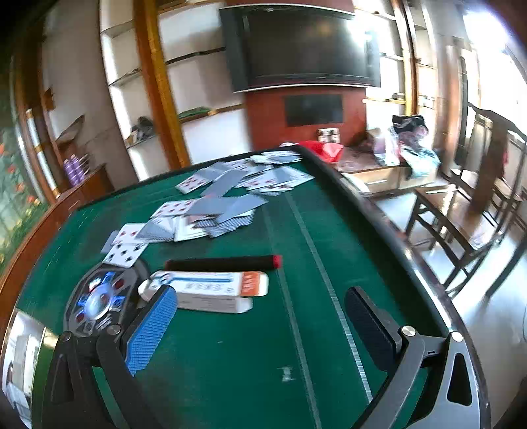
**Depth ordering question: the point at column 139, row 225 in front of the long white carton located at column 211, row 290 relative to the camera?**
Nope.

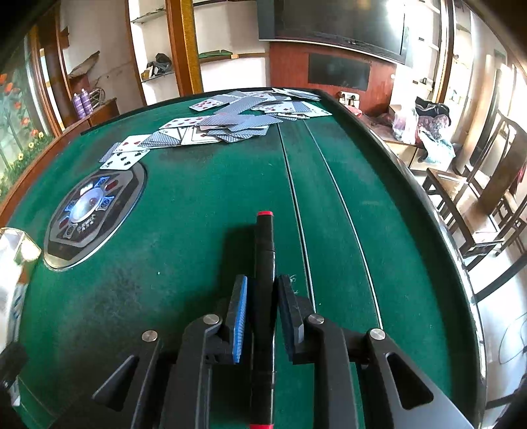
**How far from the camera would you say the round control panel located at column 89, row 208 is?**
19.2 cm.

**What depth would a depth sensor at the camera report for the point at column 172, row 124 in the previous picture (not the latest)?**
121.5 cm.

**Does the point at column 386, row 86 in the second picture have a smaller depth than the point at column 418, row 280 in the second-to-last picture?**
Nope.

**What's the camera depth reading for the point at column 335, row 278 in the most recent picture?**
13.3 cm.

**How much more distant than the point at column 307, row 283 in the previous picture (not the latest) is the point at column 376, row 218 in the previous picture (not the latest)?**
4.4 cm.

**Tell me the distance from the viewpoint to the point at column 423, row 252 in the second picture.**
13.8 cm.

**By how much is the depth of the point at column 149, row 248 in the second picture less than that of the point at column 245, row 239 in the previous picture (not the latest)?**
12.3 cm.

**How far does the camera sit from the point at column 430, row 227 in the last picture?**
14.6 cm.

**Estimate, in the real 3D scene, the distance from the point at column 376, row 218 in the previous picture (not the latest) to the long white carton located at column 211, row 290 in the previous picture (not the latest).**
23.4 cm.

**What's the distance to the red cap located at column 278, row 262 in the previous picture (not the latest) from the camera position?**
22.3 cm.

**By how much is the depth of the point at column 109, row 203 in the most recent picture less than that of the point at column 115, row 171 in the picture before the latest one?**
118.8 cm.

